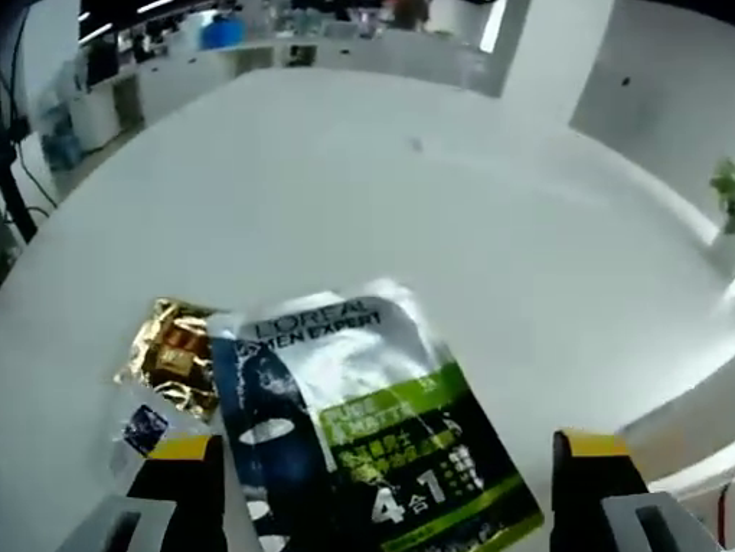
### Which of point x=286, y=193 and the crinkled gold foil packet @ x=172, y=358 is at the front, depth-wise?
The crinkled gold foil packet @ x=172, y=358.

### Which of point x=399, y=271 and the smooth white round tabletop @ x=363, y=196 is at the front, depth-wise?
Point x=399, y=271.

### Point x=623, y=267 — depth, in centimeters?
Approx. 24.3 cm.

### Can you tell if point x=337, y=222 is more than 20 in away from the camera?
No.

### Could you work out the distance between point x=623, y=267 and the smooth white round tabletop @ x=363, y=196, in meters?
Approx. 0.279 m.

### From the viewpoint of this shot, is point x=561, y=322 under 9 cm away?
No.

